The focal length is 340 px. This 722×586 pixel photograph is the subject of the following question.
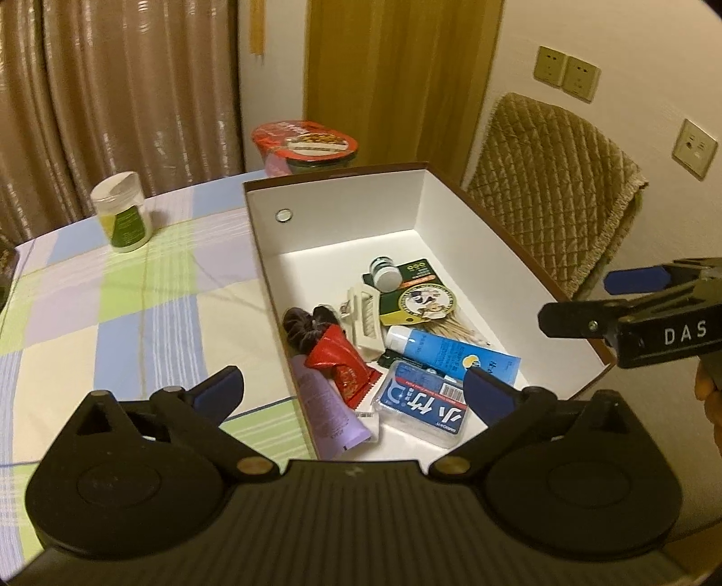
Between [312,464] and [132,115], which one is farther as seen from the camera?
[132,115]

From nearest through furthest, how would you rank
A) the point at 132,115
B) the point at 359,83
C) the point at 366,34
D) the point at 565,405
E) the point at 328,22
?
the point at 565,405 → the point at 328,22 → the point at 366,34 → the point at 359,83 → the point at 132,115

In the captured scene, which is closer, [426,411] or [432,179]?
[426,411]

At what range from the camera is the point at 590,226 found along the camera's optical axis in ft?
1.77

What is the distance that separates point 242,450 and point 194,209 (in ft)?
1.73

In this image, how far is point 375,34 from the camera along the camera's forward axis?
528 mm

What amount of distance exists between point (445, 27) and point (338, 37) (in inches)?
10.44

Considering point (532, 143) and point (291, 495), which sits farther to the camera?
point (532, 143)

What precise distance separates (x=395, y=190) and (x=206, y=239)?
277 millimetres

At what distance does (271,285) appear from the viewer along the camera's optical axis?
40.1 cm

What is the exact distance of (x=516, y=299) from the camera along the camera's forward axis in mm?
321

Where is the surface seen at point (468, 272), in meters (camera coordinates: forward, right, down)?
(0.394, 0.139, -0.019)

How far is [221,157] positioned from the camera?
133.5cm

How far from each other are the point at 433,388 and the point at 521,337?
0.387 feet

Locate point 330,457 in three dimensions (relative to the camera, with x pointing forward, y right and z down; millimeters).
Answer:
(225, -18, 125)

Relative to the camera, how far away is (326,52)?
524 mm

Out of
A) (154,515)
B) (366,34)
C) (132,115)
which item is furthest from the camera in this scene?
(132,115)

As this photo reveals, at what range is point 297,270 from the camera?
0.42 m

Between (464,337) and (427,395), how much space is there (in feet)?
0.31

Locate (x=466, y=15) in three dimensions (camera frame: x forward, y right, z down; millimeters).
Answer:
(555, 261, -634)

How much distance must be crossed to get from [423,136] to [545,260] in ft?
1.39

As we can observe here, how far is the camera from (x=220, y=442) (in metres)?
0.07

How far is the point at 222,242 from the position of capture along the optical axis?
454mm
